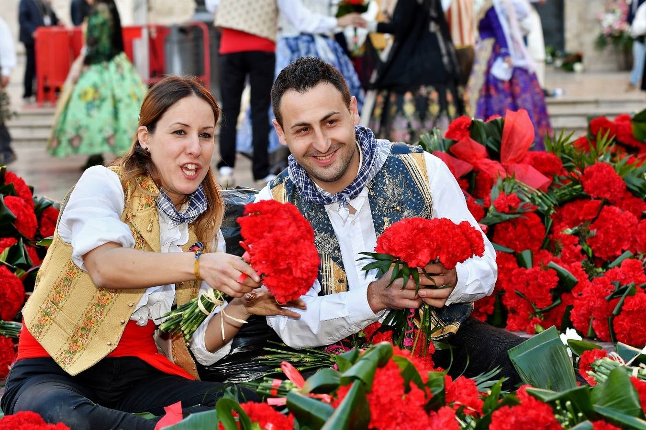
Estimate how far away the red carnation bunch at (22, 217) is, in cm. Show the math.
Endpoints: (12, 195), (33, 239)
Physical size ≈ 23.1 cm
Size in pixels = √((33 − 12)² + (239 − 195)²) = 49 px
Focal length ≈ 840 px
Depth = focal length × physical size / size in pixels = 840 × 23.1 / 49 = 396.0 cm
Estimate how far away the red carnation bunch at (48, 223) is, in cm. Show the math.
Endpoints: (51, 206), (44, 237)
Physical size ≈ 16.4 cm
Size in pixels = √((51 − 44)² + (237 − 206)²) = 32 px
Depth = focal length × physical size / size in pixels = 840 × 16.4 / 32 = 430.5 cm
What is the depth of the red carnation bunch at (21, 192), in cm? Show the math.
Endpoints: (4, 173), (34, 203)
Physical size ≈ 21.3 cm
Size in pixels = √((34 − 4)² + (203 − 173)²) = 42 px
Depth = focal length × physical size / size in pixels = 840 × 21.3 / 42 = 426.0 cm
